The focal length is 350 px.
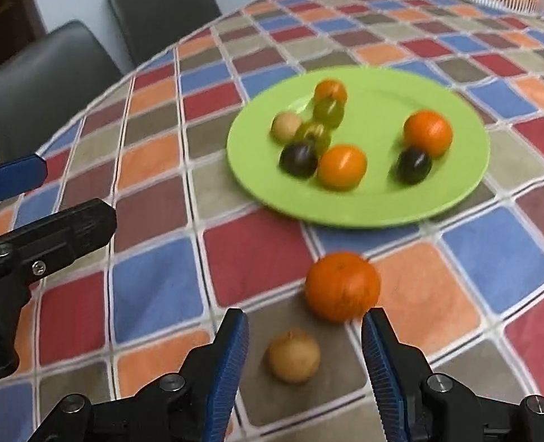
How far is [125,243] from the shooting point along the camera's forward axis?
10.17 inches

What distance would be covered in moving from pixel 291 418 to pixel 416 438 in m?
0.114

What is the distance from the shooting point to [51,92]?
681mm

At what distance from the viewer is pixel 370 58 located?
39.5cm

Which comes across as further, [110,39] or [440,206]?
[110,39]

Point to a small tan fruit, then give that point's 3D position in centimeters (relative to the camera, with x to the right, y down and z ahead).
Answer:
(293, 356), at (1.0, 6.5, 15.8)

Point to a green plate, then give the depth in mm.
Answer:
[462, 151], 237 mm

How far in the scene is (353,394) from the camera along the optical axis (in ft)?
0.523

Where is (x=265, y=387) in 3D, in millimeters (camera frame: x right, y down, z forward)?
(-5, 89, 171)

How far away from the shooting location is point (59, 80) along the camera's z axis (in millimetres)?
688

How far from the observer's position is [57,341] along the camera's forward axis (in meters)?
0.210

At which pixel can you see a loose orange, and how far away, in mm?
[342, 286], 168 mm

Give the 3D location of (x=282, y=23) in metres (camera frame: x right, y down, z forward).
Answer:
(0.012, -0.349, 0.542)

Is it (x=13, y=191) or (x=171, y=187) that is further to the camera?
(x=171, y=187)

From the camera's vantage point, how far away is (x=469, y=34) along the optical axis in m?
0.433

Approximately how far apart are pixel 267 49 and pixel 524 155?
0.372m

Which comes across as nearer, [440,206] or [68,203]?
[440,206]

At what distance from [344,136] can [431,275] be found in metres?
0.146

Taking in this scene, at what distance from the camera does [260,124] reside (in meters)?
0.304

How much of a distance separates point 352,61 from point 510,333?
357 mm
